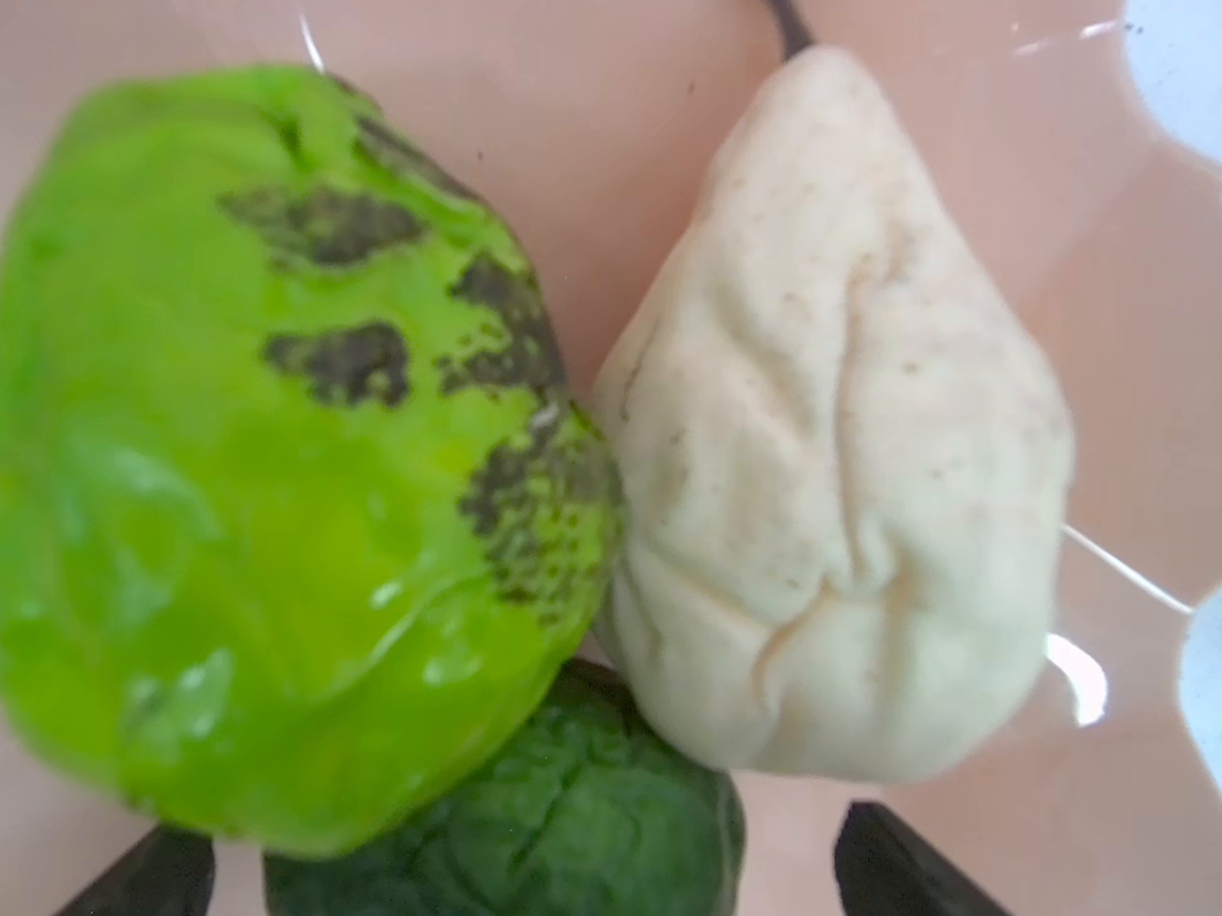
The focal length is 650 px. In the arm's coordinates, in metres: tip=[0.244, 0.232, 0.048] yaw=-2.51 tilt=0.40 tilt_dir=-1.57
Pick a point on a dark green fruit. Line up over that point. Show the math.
Dark green fruit: pixel (513, 901)
Going straight down, the gripper lands at: (519, 844)
Gap right in the image ≈ -0.007 m
Gap up in the image ≈ 0.010 m (measured in the arm's xy plane; from this camera angle, the point appears below the landing spot)
Image right, in the arm's axes = (cos(yaw), sin(yaw)) = (cos(-2.51), sin(-2.51)) = (-0.807, -0.590)
Image up, in the arm's axes = (-sin(yaw), cos(yaw)) = (0.590, -0.807)
Move = gap right × image right + gap up × image up = -0.007 × (-0.807, -0.590) + 0.010 × (0.590, -0.807) = (0.012, -0.004) m
Target = tip + move = (0.244, 0.232) + (0.012, -0.004) = (0.256, 0.228) m
Distance to move = √(0.012² + (-0.004)²) = 0.013 m
Lined up before moving (within 0.02 m)? 0.013 < 0.02, so yes
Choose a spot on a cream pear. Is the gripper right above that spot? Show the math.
Cream pear: pixel (843, 459)
Going straight down, the gripper lands at: (519, 844)
Gap right in the image ≈ 0.027 m
Gap up in the image ≈ 0.055 m
Image right, in the arm's axes = (cos(yaw), sin(yaw)) = (cos(-2.51), sin(-2.51)) = (-0.807, -0.590)
Image up, in the arm's axes = (-sin(yaw), cos(yaw)) = (0.590, -0.807)
Move = gap right × image right + gap up × image up = 0.027 × (-0.807, -0.590) + 0.055 × (0.590, -0.807) = (0.011, -0.060) m
Target = tip + move = (0.244, 0.232) + (0.011, -0.060) = (0.255, 0.172) m
Distance to move = √(0.011² + (-0.060)²) = 0.061 m
Lined up (within 0.02 m)? 0.061 ≥ 0.02, so no
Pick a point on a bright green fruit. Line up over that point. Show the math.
Bright green fruit: pixel (262, 459)
Going straight down, the gripper lands at: (519, 844)
Gap right in the image ≈ -0.027 m
Gap up in the image ≈ 0.057 m
Image right, in the arm's axes = (cos(yaw), sin(yaw)) = (cos(-2.51), sin(-2.51)) = (-0.807, -0.590)
Image up, in the arm's axes = (-sin(yaw), cos(yaw)) = (0.590, -0.807)
Move = gap right × image right + gap up × image up = -0.027 × (-0.807, -0.590) + 0.057 × (0.590, -0.807) = (0.055, -0.030) m
Target = tip + move = (0.244, 0.232) + (0.055, -0.030) = (0.299, 0.202) m
Distance to move = √(0.055² + (-0.030)²) = 0.063 m
Lined up before moving (within 0.02 m)? 0.063 ≥ 0.02, so no
